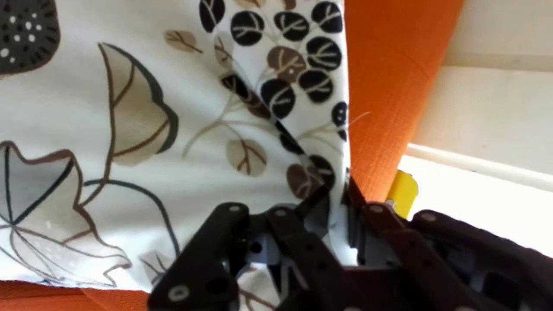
When pixel (378,239) and pixel (363,239) are compared by distance to the camera, the closer is pixel (378,239).
The depth of pixel (61,98) is eighteen centimetres.
Straight-line distance, pixel (226,271) to pixel (93,123): fourteen centimetres.
The estimated depth of pixel (46,295) from the camera is thirty-five centimetres.
The distance from the camera to pixel (226,271) is nine centimetres.
Between pixel (93,123) and pixel (507,274), the nearer to the camera turns out to be pixel (507,274).
